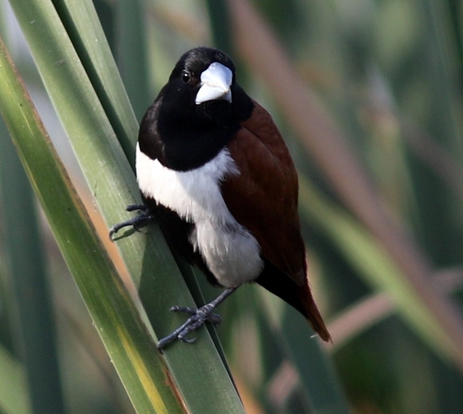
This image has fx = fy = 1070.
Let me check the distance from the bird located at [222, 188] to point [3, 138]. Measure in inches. Approx. 2.6 in.
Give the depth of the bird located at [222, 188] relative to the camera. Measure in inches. Approx. 12.3 in.
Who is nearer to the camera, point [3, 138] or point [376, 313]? Point [3, 138].
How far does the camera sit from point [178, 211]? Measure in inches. Approx. 12.2 in.
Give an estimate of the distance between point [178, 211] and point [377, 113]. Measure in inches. Approx. 5.1 in.
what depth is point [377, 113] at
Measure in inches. Approx. 16.2 in.
